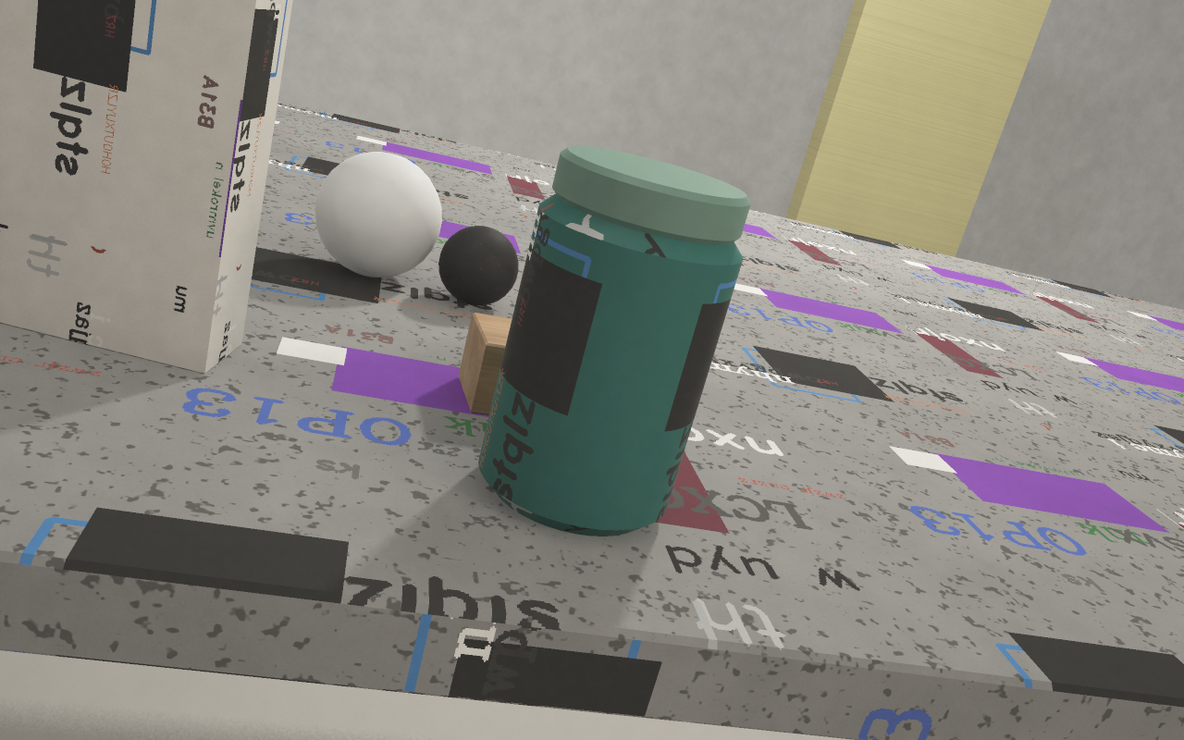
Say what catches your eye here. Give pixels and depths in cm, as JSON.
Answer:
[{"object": "ball", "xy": [378, 215], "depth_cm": 51.8}]

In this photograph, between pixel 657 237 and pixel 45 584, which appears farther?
pixel 657 237

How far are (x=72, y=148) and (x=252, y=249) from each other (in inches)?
2.85

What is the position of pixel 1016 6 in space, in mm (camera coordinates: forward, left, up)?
(2082, -863, 740)

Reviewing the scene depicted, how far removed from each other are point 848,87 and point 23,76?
6.361ft

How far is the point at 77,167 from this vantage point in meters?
0.362

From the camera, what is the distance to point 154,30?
0.346 m

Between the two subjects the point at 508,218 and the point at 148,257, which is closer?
the point at 148,257

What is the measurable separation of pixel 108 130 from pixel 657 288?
0.667ft

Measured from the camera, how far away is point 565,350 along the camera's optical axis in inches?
12.51

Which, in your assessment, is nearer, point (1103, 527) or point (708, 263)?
point (708, 263)

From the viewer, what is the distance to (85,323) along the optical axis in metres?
0.380

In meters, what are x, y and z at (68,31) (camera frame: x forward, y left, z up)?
(0.347, 0.177, 0.115)

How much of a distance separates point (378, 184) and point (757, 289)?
0.350 meters

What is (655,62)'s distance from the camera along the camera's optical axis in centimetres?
336.0

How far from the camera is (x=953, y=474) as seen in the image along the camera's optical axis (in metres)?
0.494

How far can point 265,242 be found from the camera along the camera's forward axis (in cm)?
56.8

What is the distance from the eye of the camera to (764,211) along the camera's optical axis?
3.725m
